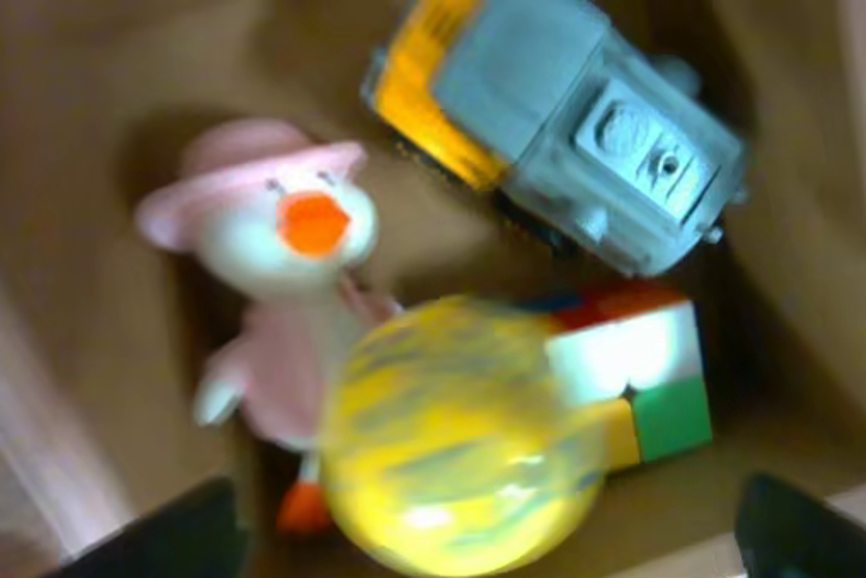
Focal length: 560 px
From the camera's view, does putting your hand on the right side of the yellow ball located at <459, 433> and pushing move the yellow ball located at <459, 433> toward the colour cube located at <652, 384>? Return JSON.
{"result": "no"}
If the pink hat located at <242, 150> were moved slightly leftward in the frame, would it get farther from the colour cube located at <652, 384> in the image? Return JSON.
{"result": "yes"}
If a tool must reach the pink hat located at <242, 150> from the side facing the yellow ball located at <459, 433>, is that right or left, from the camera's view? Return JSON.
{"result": "right"}
